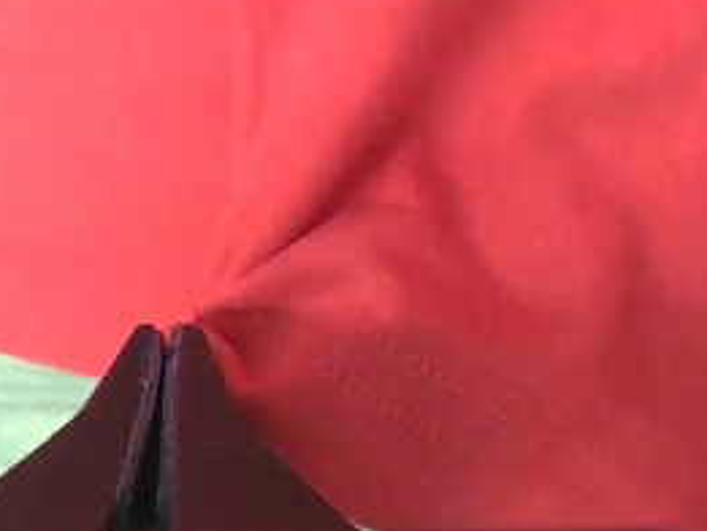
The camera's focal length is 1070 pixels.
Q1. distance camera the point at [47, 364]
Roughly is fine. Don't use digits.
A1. twenty centimetres

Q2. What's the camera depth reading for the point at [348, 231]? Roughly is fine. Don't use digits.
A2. sixteen centimetres

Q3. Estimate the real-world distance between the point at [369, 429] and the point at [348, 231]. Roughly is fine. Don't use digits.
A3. three centimetres

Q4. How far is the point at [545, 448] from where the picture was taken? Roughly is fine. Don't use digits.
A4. seventeen centimetres

